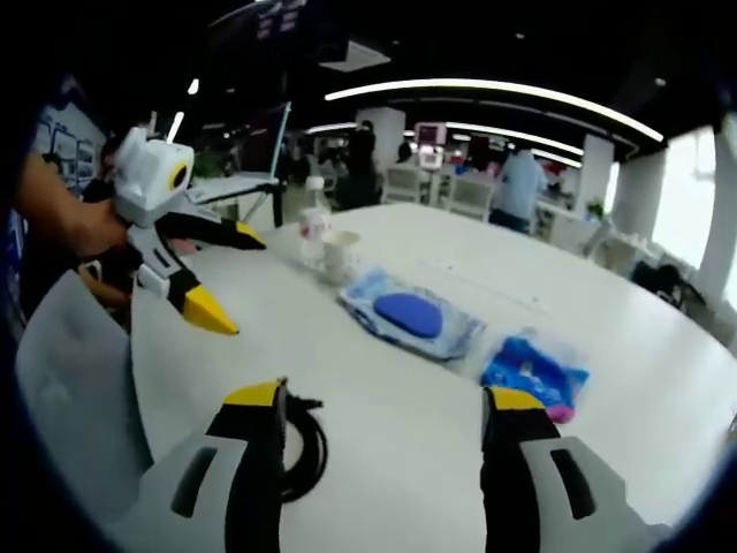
Q: How much distance separates the camera from pixel <521, 274>?
[A] 82 cm [B] 53 cm [C] 34 cm
A: [B]
Q: Does pixel <410, 181> lie farther from the camera than pixel <517, 399>?
[A] No [B] Yes
A: [B]
Q: distance pixel <517, 399> and pixel <350, 179>
[A] 171 cm [B] 385 cm [C] 256 cm
A: [B]
Q: What's the length of the vector from pixel <477, 286> to pixel <521, 274>?
[A] 17 cm [B] 12 cm
A: [A]
Q: What margin of depth does pixel <350, 179> have over pixel <539, 175>?
[A] 289 cm [B] 538 cm [C] 155 cm
A: [C]
Q: For this image, determine the depth of pixel <312, 252>.
[A] 80 cm [B] 26 cm [C] 46 cm
A: [C]
Q: So how far away from us is pixel <477, 286> in this picture?
[A] 8 cm [B] 26 cm [C] 14 cm [D] 46 cm
A: [D]
